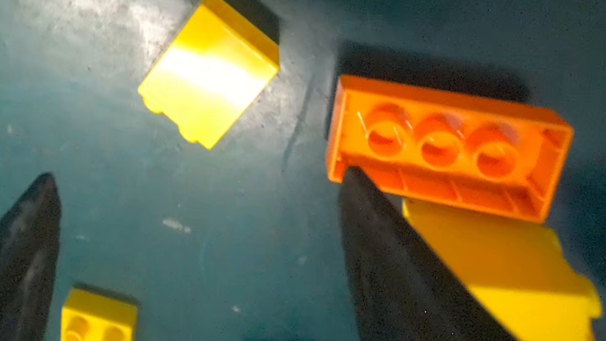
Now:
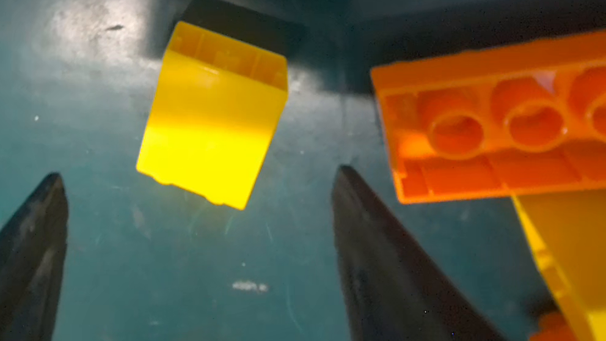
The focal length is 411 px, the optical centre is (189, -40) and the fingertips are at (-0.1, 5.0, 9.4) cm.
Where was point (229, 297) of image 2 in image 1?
[155, 231]
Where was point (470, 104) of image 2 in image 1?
[401, 123]
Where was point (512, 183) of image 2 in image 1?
[410, 188]
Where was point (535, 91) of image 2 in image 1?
[448, 127]
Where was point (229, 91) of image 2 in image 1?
[233, 56]
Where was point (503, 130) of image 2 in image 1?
[417, 148]
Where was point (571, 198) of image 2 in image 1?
[446, 210]
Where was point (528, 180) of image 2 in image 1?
[421, 189]
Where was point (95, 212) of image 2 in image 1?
[72, 125]
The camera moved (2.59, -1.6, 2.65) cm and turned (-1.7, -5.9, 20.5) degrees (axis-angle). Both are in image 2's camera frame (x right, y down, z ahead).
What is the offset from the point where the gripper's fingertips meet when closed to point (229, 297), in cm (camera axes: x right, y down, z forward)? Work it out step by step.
Match in image 1: (155, 231)
Lens distortion: small
Without the rotation = (155, 231) rotated by (1.7, 5.9, -20.5) degrees = (291, 204)
Shift in y = 204 - 297 = -93 px
Pixels from centre = 204 - (-40) = 244 px
Depth = (focal length × move down - pixels from centre × move ahead) / shift = (411 × (-1.6) - 244 × 2.65) / (-93) = (-657.6 - 646.6) / (-93) = -1304.2 / (-93) = 14.0 cm
Right of the camera ≈ 1.3 cm
Down from the camera ≈ 10.8 cm
Offset = (right, down, depth) - fingertips = (1.3, 10.8, 14.0) - (-0.1, 5.0, 9.4) = (1.4, 5.8, 4.6) cm
Between the fingers? no
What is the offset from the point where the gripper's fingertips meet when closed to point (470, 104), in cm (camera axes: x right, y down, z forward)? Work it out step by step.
Match in image 1: (401, 123)
Lens distortion: small
Without the rotation = (401, 123) rotated by (1.7, 5.9, -20.5) degrees = (500, 23)
Shift in y = 23 - 104 = -81 px
Pixels from centre = 23 - (-40) = 63 px
Depth = (focal length × move down - pixels from centre × move ahead) / shift = (411 × (-1.6) - 63 × 2.65) / (-81) = (-657.6 - 166.95) / (-81) = -824.55 / (-81) = 10.2 cm
Right of the camera ≈ 7.0 cm
Down from the camera ≈ 3.4 cm
Offset = (right, down, depth) - fingertips = (7.0, 3.4, 10.2) - (-0.1, 5.0, 9.4) = (7.1, -1.6, 0.8) cm
Between the fingers? no
